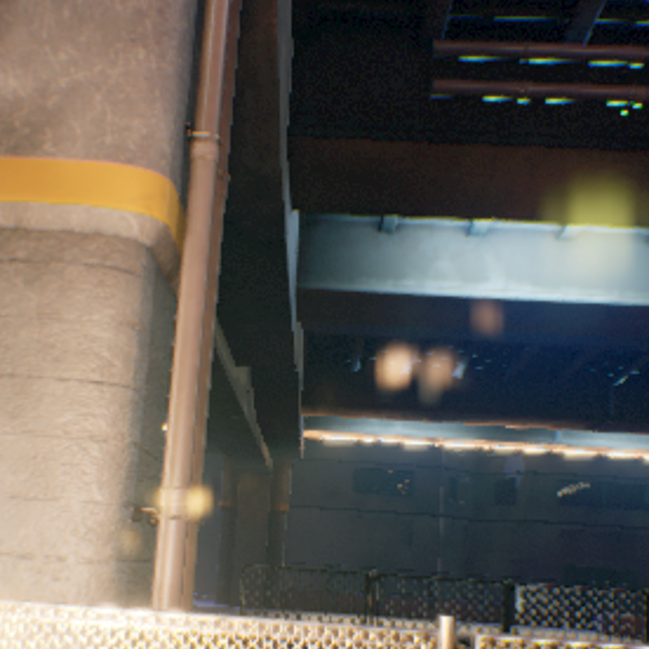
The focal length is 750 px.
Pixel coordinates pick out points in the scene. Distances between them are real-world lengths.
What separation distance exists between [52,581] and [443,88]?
25.4ft

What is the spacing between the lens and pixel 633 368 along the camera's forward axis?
971 inches

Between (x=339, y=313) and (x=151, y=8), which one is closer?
(x=151, y=8)

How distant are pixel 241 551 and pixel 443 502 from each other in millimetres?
16546

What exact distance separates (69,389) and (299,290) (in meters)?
10.6

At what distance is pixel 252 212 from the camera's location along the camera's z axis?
1028 cm

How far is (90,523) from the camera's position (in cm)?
464

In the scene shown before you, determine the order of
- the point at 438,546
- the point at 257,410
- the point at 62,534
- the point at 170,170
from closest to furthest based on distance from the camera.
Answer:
1. the point at 62,534
2. the point at 170,170
3. the point at 257,410
4. the point at 438,546

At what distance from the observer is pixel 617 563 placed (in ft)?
147

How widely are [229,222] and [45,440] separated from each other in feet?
20.4

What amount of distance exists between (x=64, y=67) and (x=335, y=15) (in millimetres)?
5760

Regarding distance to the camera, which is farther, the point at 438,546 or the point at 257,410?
the point at 438,546

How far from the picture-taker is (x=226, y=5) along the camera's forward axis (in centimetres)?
632

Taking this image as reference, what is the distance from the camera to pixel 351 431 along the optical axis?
31087 millimetres

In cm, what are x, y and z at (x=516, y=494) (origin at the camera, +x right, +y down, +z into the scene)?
(1180, 1088, 4636)

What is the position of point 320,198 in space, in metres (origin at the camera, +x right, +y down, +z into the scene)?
(-0.10, -1.76, 11.68)

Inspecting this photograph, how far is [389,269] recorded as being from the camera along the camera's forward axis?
609 inches

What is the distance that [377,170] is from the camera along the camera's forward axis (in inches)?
426

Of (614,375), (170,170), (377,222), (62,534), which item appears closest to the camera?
(62,534)

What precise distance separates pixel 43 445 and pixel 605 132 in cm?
827

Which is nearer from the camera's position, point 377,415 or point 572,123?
point 572,123

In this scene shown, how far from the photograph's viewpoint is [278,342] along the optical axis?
15.9 meters

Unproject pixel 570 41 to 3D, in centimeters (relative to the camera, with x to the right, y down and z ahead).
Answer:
(301, -339, 1025)
